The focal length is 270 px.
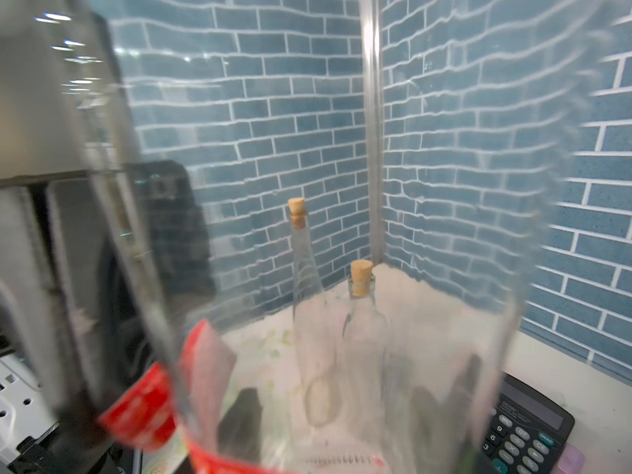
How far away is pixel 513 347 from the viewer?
0.522 meters

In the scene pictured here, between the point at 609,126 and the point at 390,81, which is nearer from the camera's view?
the point at 609,126

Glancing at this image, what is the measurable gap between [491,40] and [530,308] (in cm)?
50.0

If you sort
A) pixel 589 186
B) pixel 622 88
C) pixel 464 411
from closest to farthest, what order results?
pixel 464 411
pixel 622 88
pixel 589 186

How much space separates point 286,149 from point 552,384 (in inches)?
26.00

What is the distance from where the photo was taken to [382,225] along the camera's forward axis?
643 mm

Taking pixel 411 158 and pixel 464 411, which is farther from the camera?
pixel 411 158

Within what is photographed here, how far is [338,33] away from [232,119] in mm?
327

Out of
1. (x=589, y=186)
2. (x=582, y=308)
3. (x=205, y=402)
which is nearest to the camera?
(x=205, y=402)

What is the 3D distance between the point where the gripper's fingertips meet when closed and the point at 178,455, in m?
0.049

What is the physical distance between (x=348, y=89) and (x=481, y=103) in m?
0.298

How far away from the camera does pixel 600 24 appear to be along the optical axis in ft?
1.263

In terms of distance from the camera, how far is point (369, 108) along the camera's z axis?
648 millimetres

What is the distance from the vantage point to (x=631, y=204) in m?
0.391

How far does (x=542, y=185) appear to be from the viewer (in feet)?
1.520

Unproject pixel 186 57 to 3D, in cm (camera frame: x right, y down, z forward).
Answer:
(-23.4, -30.2, 50.1)

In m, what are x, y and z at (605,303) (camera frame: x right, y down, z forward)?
(0.509, 0.109, 0.444)

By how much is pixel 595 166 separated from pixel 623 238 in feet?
0.380

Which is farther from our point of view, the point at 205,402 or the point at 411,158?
the point at 411,158

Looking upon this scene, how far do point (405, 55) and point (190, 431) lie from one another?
0.699m

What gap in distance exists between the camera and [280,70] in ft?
1.970

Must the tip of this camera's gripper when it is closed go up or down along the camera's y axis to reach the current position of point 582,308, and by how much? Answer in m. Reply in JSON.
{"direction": "down", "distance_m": 0.071}

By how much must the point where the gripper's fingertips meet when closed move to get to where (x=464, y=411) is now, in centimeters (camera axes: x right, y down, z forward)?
(17.4, 14.2, 21.3)

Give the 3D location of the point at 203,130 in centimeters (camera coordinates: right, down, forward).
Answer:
(-20.7, -18.3, 50.8)

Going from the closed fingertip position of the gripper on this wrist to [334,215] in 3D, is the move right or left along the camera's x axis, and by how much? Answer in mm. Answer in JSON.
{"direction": "right", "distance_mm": 43}

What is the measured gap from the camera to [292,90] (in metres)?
0.616

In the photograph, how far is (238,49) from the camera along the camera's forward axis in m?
0.554
